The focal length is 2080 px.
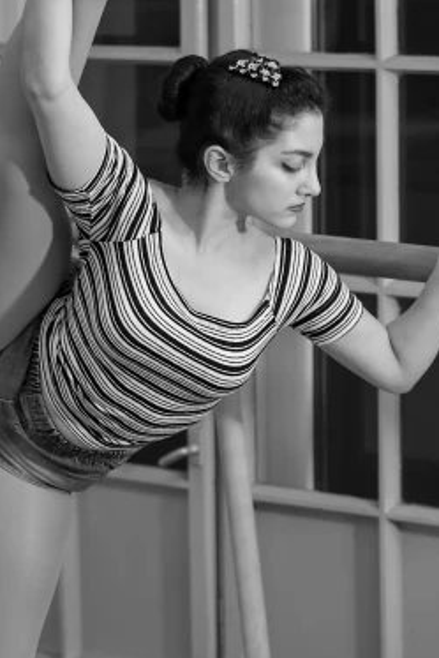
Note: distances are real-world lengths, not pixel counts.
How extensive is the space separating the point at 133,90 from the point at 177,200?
1364mm

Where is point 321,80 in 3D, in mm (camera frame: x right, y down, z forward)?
(178, -432, 3643)

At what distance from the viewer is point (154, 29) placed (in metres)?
3.87

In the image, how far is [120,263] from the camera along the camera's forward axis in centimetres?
250

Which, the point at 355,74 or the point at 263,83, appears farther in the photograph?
the point at 355,74

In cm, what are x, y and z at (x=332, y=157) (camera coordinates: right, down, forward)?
(20, -30, 367)

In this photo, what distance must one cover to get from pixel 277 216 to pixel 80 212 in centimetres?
25

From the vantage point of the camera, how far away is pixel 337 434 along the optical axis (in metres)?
3.73

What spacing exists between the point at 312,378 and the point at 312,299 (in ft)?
3.58

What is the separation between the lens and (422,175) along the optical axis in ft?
11.6

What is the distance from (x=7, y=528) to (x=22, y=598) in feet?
0.32

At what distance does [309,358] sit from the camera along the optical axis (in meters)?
3.74

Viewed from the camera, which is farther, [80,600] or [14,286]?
[80,600]

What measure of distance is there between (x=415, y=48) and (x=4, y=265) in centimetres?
125

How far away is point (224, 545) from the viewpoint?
3.80m

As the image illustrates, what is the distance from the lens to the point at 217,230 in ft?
8.42

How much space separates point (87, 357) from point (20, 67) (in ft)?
1.18

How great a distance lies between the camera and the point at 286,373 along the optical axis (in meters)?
3.76

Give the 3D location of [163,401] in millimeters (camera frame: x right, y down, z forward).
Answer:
(-69, 88, 2549)

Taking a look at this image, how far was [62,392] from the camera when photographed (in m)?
2.54
